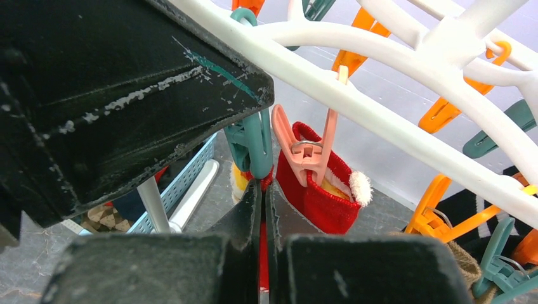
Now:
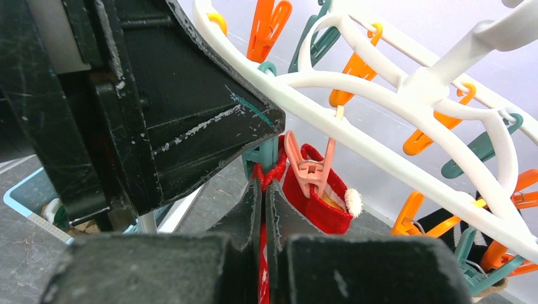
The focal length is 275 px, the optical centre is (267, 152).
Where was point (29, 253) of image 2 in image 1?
[49, 243]
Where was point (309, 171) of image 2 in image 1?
[305, 154]
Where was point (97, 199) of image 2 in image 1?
out of view
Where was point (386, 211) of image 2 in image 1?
[410, 195]
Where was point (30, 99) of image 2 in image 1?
out of view
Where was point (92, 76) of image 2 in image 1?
out of view
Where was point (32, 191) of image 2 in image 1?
hidden
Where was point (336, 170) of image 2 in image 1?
[354, 152]
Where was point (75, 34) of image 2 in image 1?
out of view
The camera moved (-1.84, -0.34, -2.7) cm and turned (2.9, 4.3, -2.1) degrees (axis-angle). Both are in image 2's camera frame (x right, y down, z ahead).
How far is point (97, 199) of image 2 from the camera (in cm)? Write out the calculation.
Same point in image 1: out of view, so can't triangulate
Depth by eye ~ 8.2 cm
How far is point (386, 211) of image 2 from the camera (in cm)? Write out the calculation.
Same point in image 1: (410, 195)
Lens distortion: small
Corrected for the turn = (410, 195) rotated by (-2.9, -4.3, 2.1) degrees = (384, 212)
Shift in x = 384 - 386 = -2 px, too small to triangulate
Depth by eye ~ 67.0 cm
